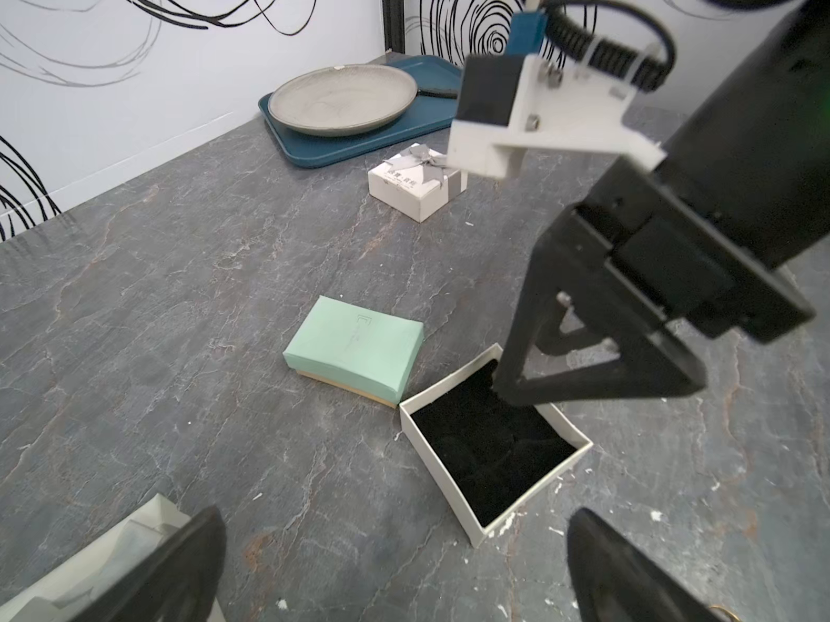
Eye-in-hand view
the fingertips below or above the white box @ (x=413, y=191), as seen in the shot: below
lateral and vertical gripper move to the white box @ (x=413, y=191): 1 centimeter right / 4 centimeters up
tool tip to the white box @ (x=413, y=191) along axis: 29 centimeters
